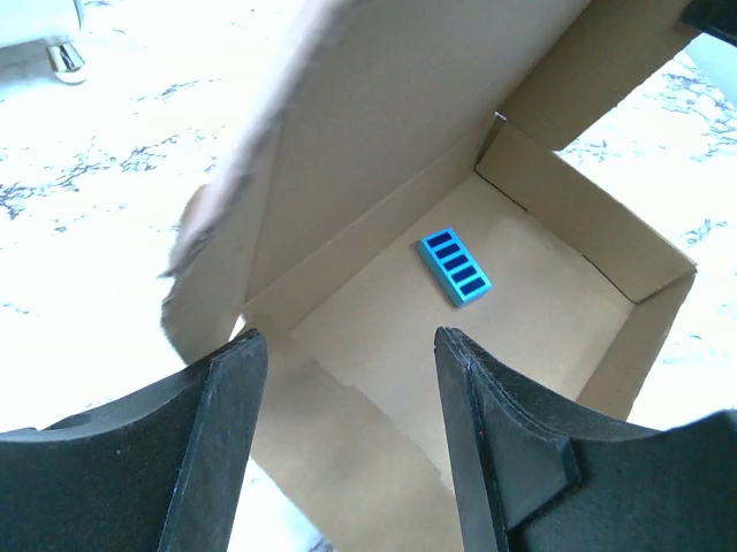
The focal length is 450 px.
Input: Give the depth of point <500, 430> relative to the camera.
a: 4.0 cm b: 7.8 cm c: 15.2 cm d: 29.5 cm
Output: b
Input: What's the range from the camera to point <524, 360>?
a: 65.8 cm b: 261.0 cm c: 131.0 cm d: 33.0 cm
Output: d
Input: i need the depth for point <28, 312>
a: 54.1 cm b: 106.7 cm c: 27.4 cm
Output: c
